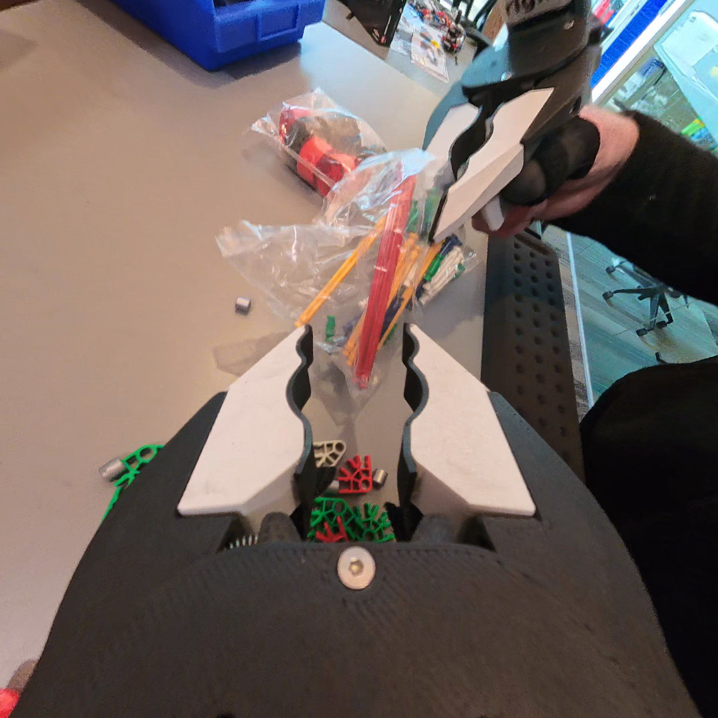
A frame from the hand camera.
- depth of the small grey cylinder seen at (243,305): 0.217 metres
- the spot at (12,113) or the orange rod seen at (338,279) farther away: the spot at (12,113)
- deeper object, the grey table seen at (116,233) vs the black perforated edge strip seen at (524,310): the black perforated edge strip
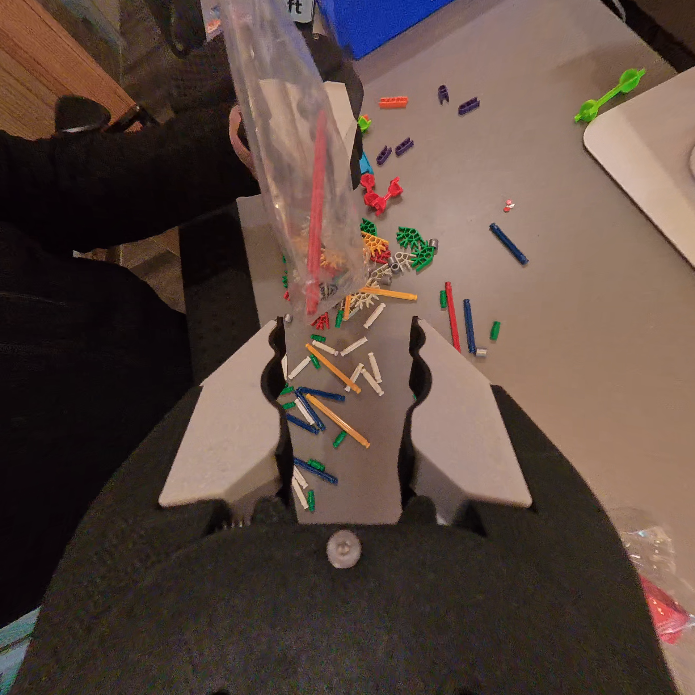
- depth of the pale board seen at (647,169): 0.269 metres
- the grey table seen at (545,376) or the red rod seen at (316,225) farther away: the grey table
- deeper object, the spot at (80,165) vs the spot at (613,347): the spot at (80,165)
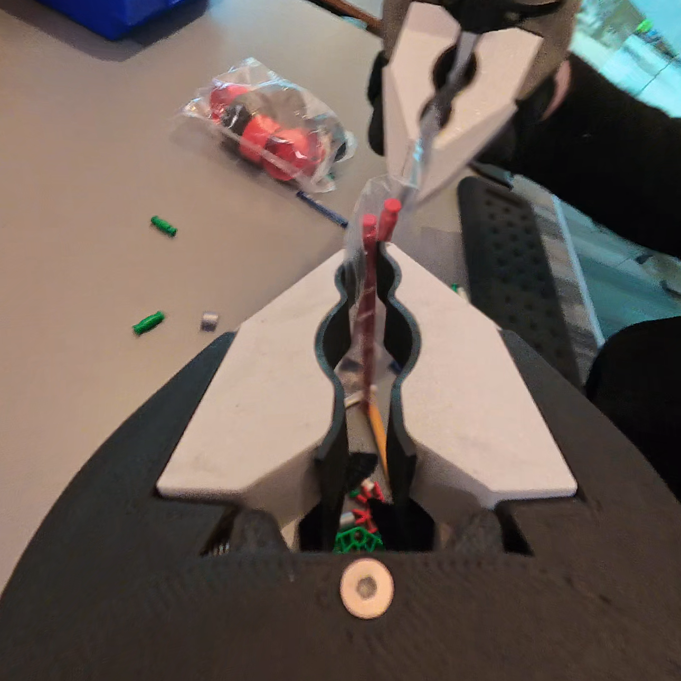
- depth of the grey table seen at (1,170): 0.274 metres
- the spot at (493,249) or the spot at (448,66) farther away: the spot at (493,249)
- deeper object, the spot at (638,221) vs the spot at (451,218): the spot at (451,218)
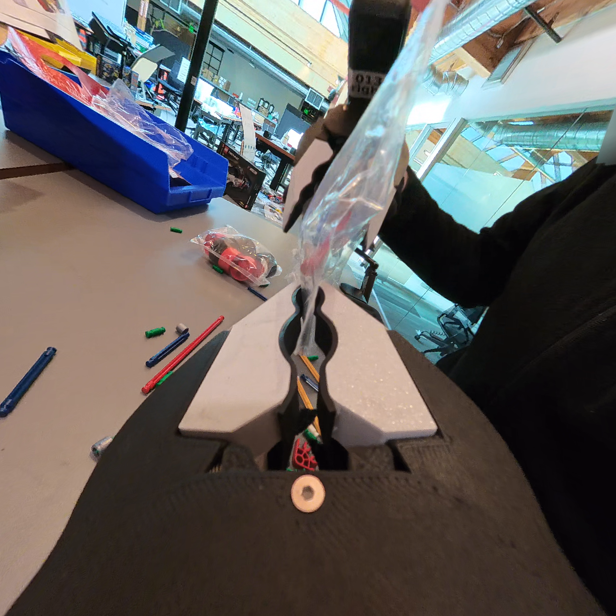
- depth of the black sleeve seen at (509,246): 0.383 metres
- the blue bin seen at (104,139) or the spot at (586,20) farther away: the spot at (586,20)
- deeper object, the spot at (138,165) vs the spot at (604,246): the spot at (138,165)
